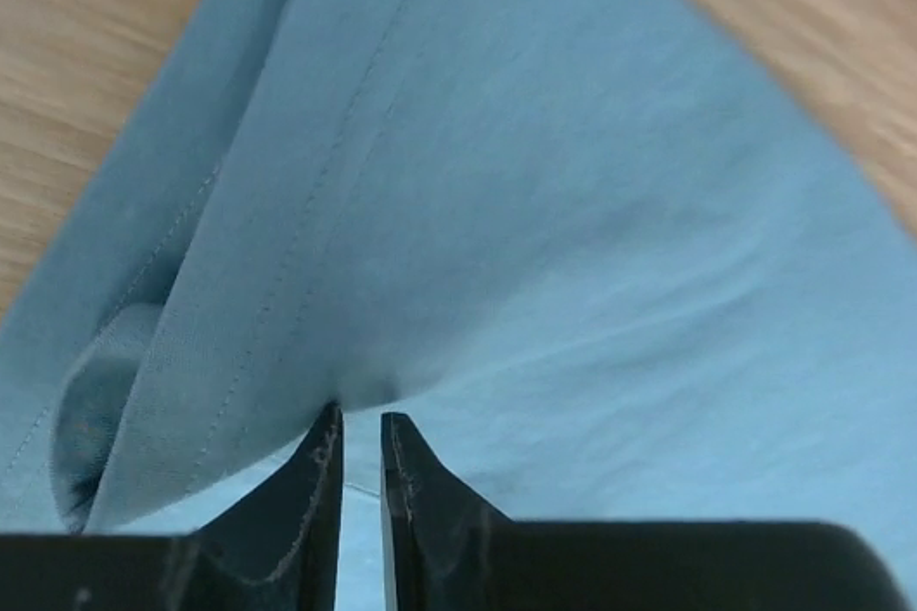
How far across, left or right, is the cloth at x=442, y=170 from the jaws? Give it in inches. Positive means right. +0.6
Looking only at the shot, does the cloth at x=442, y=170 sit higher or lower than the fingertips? higher
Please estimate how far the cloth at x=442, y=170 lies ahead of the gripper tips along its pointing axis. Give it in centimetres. 3.1
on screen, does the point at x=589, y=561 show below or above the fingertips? below
